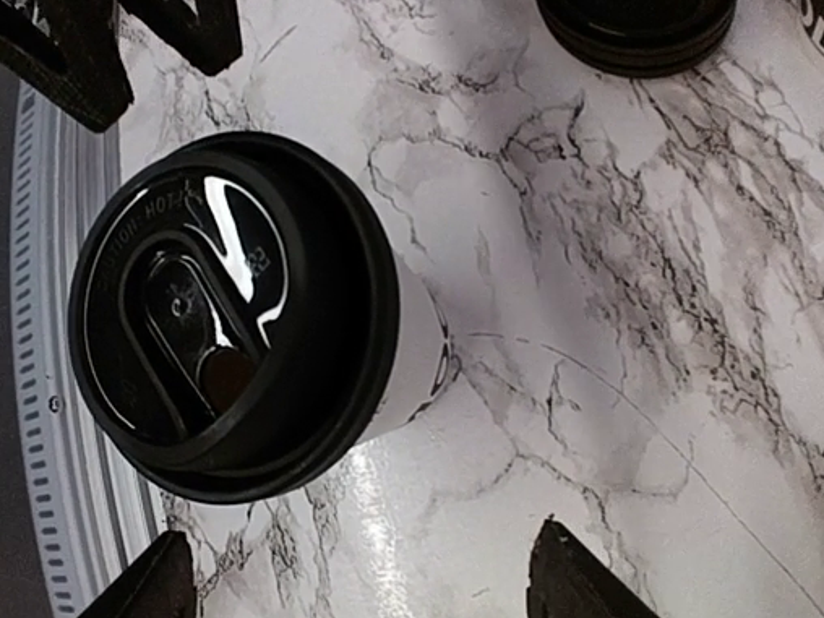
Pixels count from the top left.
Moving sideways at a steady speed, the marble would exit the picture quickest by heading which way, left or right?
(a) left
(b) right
b
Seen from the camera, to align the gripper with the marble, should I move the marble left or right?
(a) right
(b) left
b
